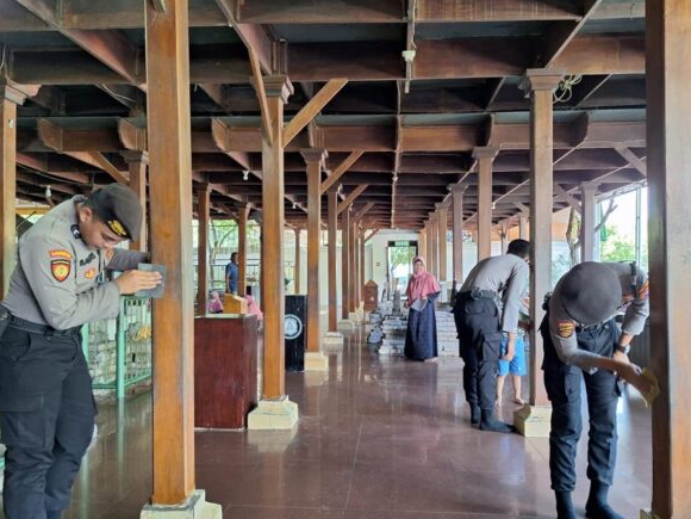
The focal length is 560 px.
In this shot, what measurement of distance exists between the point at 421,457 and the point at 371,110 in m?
4.21

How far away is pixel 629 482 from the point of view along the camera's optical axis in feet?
12.1

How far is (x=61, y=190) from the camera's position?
12.9m

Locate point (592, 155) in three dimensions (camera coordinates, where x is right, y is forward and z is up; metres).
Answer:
(4.30, 9.88, 1.80)

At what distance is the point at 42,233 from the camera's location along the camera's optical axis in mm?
2331

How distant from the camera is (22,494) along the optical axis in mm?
2289

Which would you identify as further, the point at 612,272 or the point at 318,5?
the point at 318,5

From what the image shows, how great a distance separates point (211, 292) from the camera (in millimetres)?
16644

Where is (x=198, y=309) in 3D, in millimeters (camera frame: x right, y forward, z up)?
(-3385, 12909, -1153)

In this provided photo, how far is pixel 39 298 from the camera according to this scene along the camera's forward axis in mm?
2265

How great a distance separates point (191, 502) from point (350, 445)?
1983mm

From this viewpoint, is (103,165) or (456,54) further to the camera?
(103,165)

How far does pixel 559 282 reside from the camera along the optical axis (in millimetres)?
2964

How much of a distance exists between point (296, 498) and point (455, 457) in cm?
139

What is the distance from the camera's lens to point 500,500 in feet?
11.1

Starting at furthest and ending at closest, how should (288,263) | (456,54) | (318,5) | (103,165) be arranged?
(288,263)
(103,165)
(456,54)
(318,5)

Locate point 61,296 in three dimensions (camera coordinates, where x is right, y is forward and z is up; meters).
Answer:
(-1.16, 2.28, -0.15)

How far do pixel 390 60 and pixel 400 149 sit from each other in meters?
2.85

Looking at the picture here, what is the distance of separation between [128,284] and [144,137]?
616 cm

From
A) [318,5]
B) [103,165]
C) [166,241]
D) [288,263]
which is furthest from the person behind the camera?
[288,263]

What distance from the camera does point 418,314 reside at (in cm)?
893

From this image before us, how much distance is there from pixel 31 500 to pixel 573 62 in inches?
198

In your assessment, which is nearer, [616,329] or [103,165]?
[616,329]
